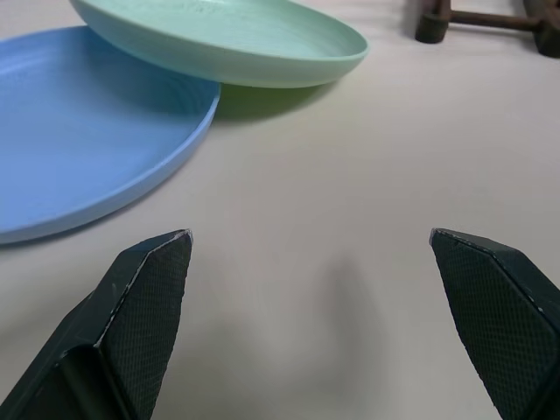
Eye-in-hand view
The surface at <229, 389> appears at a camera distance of 10.4 cm.
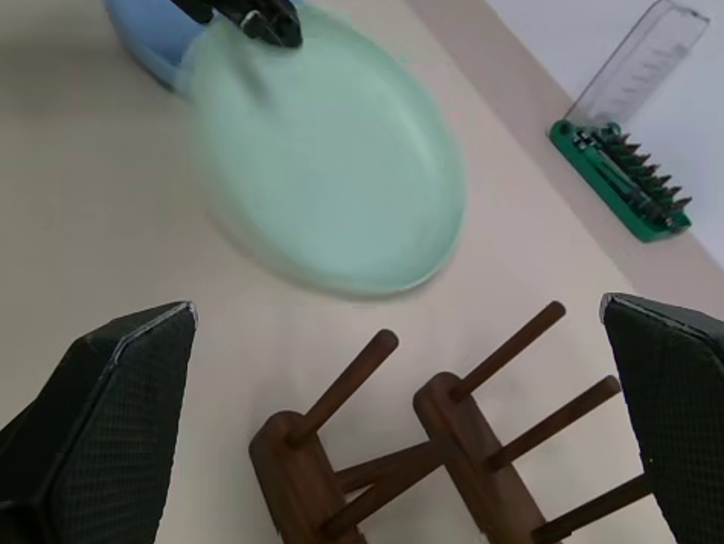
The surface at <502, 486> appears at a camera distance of 28.2 cm.
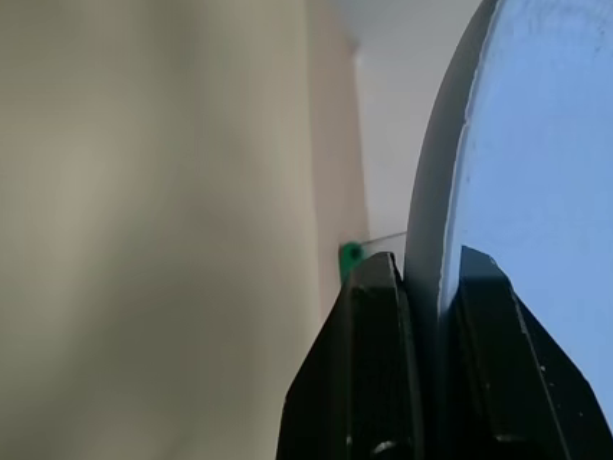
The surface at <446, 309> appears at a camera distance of 7.3 cm.
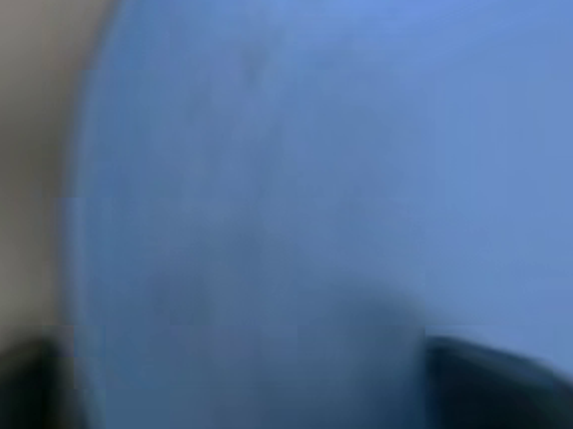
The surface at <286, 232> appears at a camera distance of 11.4 cm.
